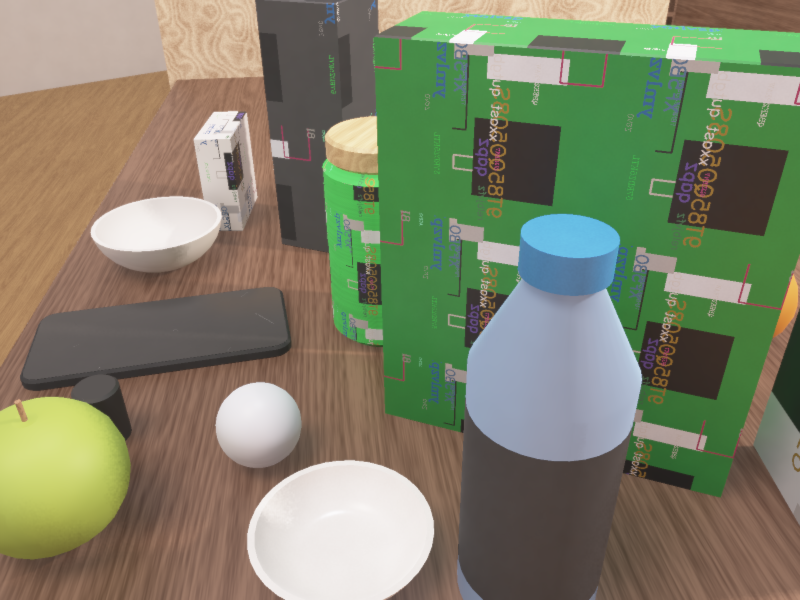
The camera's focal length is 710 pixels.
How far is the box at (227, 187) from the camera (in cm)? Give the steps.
Physical span ~ 10.1 cm
Endpoints: (218, 112), (233, 230)
Span in the image = sqrt((233 - 218)**2 + (230 - 112)**2) = 119 px
Depth = focal length * physical span / span in the image = 710 * 10.1 / 119 = 60.3 cm
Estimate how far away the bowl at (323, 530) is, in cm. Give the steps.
Physical span ~ 8.0 cm
Endpoints: (248, 530), (433, 530)
Span in the image = 433 - 248 = 185 px
Depth = focal length * physical span / span in the image = 710 * 8.0 / 185 = 30.7 cm
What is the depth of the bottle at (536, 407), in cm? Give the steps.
Physical span ~ 5.6 cm
Endpoints: (465, 404), (634, 413)
Span in the image = sqrt((634 - 465)**2 + (413 - 404)**2) = 169 px
Depth = focal length * physical span / span in the image = 710 * 5.6 / 169 = 23.5 cm
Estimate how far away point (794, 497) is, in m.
0.334
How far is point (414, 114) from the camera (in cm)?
30.3
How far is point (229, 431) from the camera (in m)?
0.343
